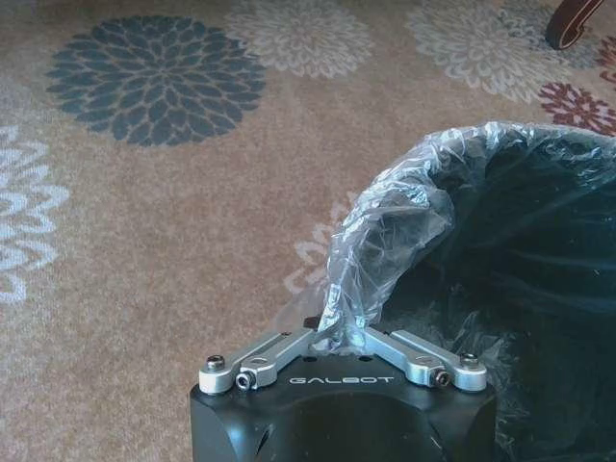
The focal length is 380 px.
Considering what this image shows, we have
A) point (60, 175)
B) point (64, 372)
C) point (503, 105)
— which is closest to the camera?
point (64, 372)

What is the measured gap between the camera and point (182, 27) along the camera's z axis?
78.3cm

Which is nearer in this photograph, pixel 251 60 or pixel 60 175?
pixel 60 175

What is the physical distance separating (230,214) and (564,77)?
0.936 meters

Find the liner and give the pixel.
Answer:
[390, 226]

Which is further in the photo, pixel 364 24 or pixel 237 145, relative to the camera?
pixel 364 24

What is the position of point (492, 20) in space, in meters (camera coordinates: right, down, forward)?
(0.509, -0.601, 1.046)

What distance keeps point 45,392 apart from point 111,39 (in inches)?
25.20

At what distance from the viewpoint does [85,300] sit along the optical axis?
1.524 feet

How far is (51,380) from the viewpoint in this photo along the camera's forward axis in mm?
414

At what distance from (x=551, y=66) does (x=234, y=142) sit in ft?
2.849

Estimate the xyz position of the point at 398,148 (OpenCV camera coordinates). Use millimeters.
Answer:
(167, -164, 708)

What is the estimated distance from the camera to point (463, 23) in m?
1.006

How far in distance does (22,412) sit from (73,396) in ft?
0.154

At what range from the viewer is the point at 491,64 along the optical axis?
36.46 inches

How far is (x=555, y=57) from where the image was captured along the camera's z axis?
1.003m

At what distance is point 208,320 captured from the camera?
480 mm

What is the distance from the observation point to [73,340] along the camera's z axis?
0.439 m
